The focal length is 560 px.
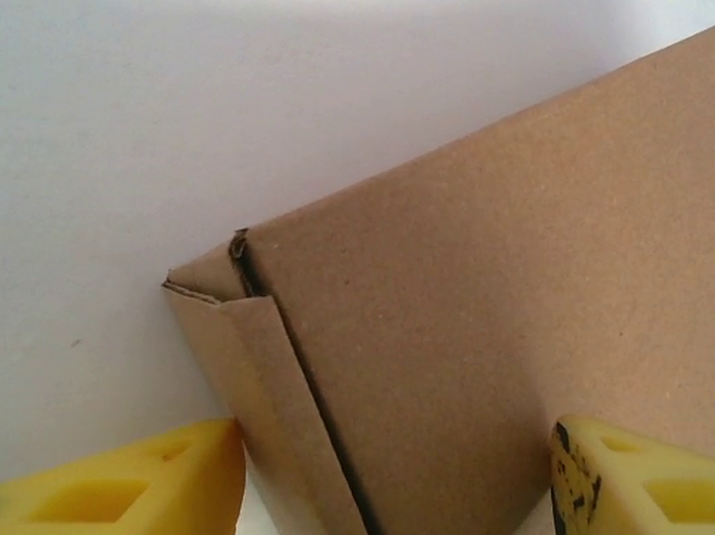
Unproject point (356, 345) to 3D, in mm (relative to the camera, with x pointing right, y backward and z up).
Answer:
(0, -77, -11)

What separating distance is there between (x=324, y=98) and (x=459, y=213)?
0.049 meters

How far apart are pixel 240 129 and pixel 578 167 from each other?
6.5cm

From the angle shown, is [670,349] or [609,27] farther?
[609,27]

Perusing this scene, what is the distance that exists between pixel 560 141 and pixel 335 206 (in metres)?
0.048

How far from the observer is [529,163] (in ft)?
0.306

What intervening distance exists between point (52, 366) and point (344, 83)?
0.078 m

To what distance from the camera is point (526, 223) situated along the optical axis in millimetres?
93

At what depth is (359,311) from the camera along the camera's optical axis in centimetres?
7.7

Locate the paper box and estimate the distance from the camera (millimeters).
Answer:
(534,355), 94 millimeters

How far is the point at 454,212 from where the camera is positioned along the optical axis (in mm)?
85

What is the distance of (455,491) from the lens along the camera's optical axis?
0.282 ft

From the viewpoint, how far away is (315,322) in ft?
0.242

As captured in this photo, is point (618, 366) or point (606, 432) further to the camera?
point (618, 366)

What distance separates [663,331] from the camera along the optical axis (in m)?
0.114

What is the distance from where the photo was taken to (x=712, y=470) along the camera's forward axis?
7.0 cm

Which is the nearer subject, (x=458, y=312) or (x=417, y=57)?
(x=458, y=312)

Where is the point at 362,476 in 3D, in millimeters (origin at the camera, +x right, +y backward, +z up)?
(1, -78, -29)
